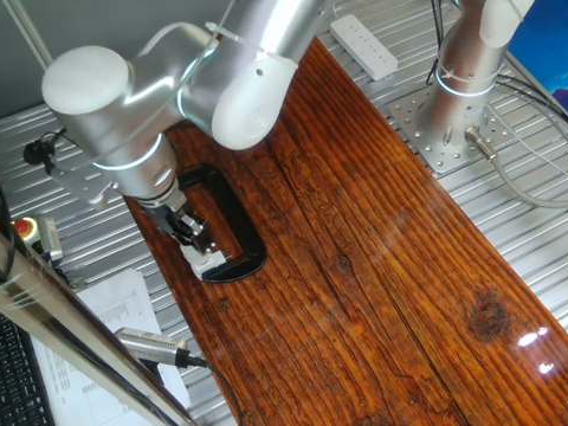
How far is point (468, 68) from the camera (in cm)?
104.6
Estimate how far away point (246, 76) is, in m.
0.603
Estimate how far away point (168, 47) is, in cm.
62.8
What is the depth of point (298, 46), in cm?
61.9
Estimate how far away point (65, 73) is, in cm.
55.4
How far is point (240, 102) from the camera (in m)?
0.603
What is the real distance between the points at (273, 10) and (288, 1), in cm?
1.8
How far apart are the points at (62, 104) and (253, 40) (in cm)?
21.3
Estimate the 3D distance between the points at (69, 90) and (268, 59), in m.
0.207
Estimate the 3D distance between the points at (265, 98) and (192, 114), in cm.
9.0
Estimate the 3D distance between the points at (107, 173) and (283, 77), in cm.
26.8
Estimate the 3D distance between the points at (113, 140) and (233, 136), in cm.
14.3
